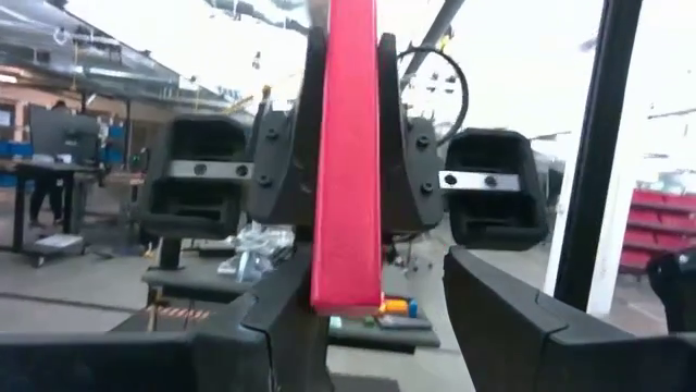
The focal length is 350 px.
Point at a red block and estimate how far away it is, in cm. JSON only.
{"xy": [346, 265], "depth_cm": 8.0}
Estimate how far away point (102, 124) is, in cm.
394.9
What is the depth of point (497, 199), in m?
0.178
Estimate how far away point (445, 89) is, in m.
3.952
